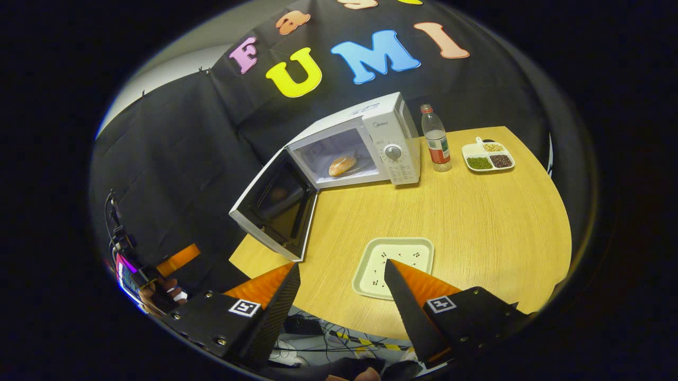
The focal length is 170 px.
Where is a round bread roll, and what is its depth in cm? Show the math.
Pixel: (342, 165)
Opposite edges: (328, 172), (355, 158)
Size in the image = √((355 - 328)² + (172 - 158)²) = 30 px
Physical size ≈ 10.7 cm
Depth = focal length × physical size / size in the image = 170 × 10.7 / 30 = 60.6 cm
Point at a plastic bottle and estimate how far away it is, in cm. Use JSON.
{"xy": [435, 138], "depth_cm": 36.4}
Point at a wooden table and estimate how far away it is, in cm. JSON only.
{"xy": [476, 222], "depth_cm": 25.3}
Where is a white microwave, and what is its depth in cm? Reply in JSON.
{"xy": [394, 135], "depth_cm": 35.2}
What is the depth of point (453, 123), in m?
0.60
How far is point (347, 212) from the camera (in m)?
0.48
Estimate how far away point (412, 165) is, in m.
0.39
